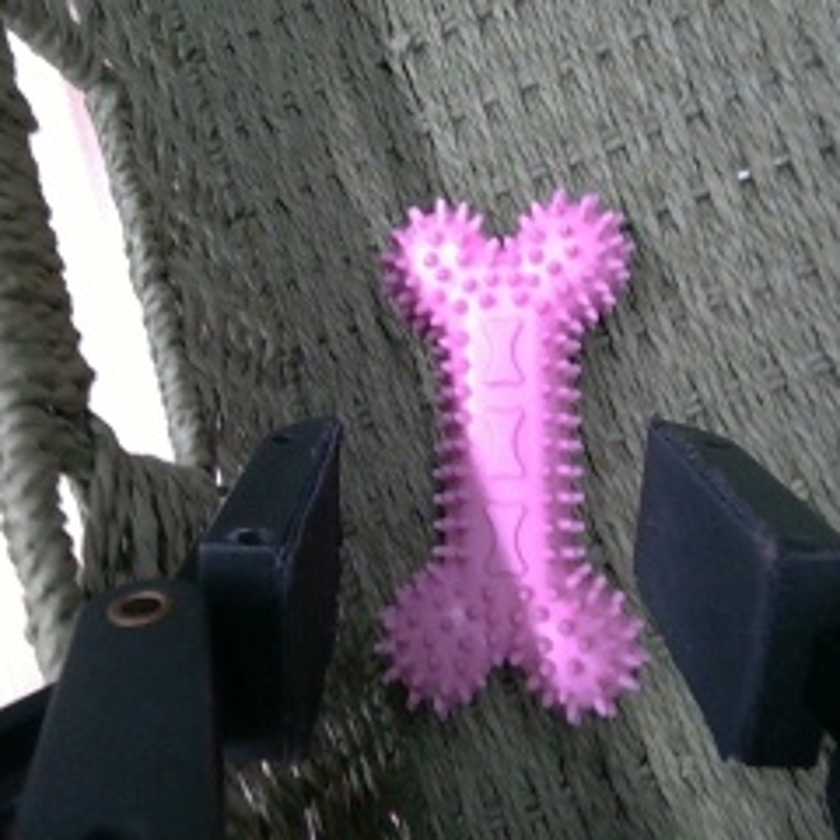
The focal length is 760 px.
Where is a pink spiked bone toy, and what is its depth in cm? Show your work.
Pixel: (505, 603)
Edge pixels: (497, 241), (511, 661)
Size in pixels = √((511 − 497)² + (661 − 241)²) = 420 px
Physical size ≈ 9.2 cm
Distance = focal length × physical size / size in pixels = 760 × 9.2 / 420 = 16.6 cm
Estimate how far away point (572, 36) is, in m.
0.20
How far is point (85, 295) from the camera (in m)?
0.23
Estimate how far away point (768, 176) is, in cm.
18.8
